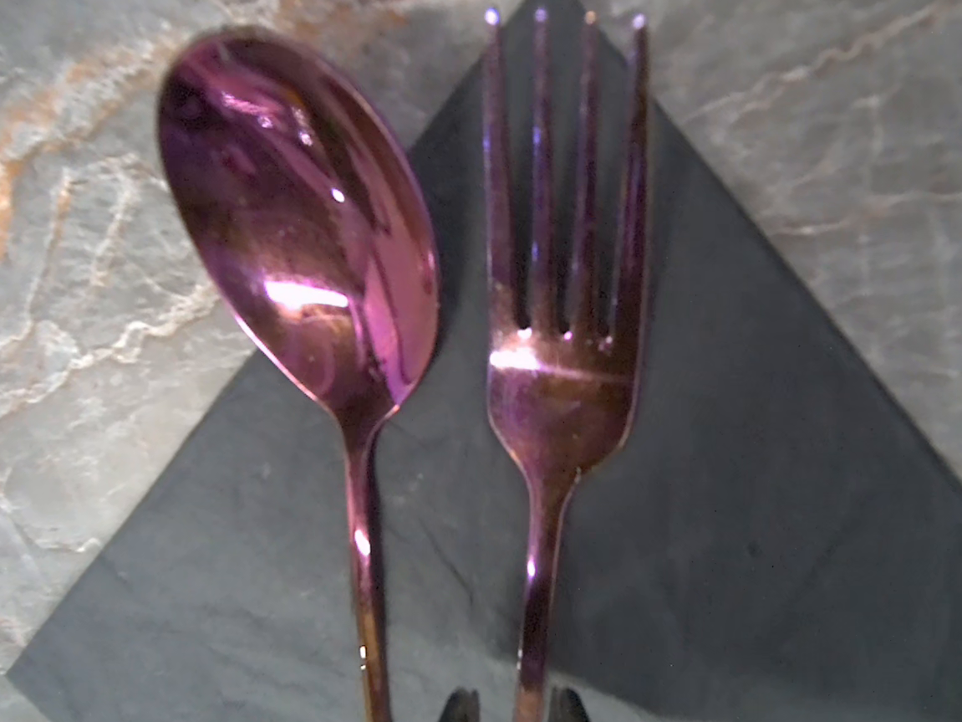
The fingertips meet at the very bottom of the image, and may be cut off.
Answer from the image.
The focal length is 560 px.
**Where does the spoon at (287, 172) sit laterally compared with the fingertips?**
left by 2.7 cm

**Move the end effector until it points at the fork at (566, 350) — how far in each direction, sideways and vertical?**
right by 0.9 cm, up by 5.6 cm

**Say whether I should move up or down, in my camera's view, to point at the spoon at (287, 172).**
up

